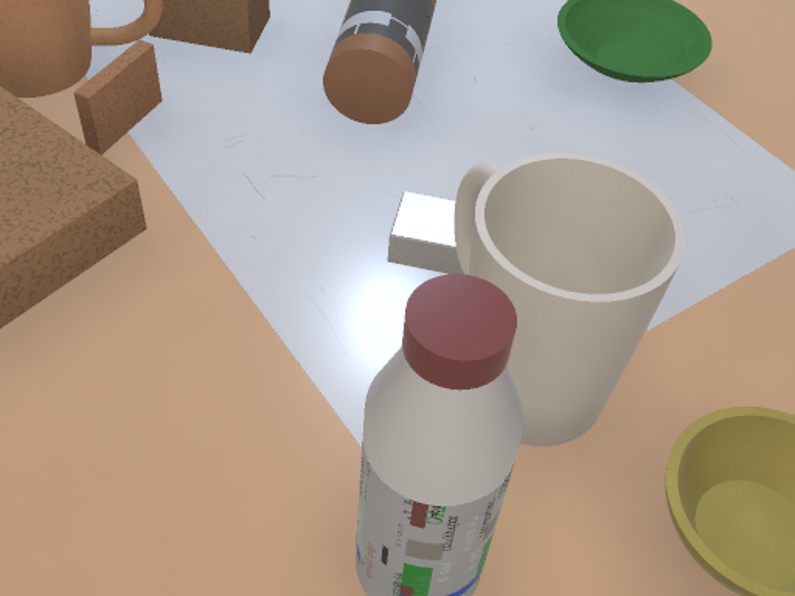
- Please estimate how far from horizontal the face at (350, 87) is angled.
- about 90°
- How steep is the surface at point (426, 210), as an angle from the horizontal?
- about 0°
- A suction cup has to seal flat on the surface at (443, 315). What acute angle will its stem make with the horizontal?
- about 90°
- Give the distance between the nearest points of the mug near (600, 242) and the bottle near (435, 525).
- about 4 cm
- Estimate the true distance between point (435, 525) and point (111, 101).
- about 31 cm
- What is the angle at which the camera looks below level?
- about 49°
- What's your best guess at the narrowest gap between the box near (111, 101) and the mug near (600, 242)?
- about 20 cm
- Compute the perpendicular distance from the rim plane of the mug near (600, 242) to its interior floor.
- about 10 cm
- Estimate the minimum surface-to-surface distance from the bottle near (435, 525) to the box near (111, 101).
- about 25 cm
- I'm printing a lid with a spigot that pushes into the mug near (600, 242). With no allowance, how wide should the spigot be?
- about 7 cm
